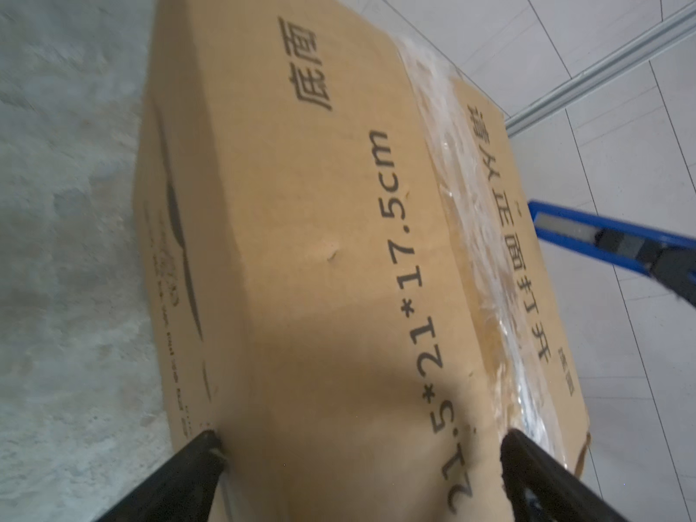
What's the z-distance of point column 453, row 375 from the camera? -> around 3.8 inches
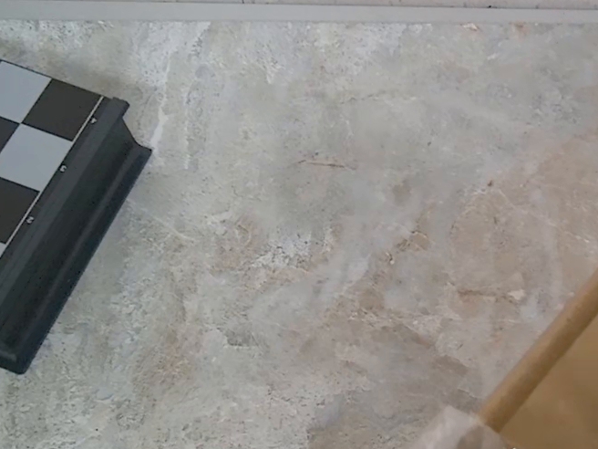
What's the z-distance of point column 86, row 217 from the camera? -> around 12.7 inches
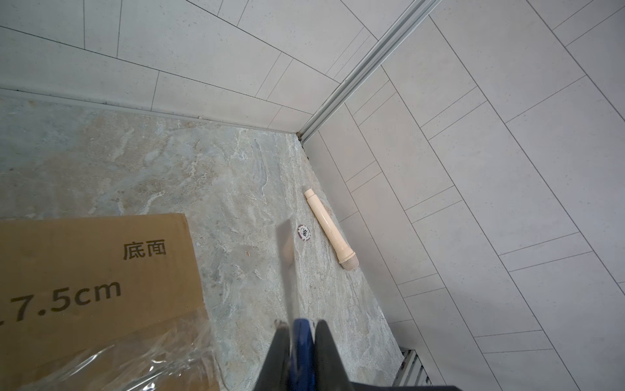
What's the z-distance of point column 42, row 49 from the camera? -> around 11.8 inches
